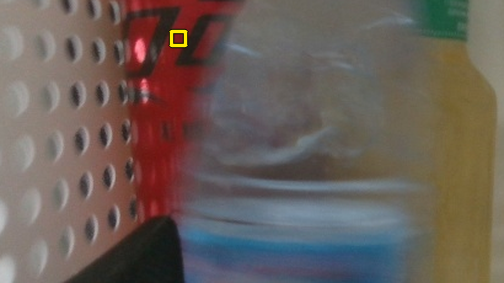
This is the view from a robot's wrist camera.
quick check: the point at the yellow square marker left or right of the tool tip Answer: left
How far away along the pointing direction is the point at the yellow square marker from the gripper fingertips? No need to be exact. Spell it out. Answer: four inches
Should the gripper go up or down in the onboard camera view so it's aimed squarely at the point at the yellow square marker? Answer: up
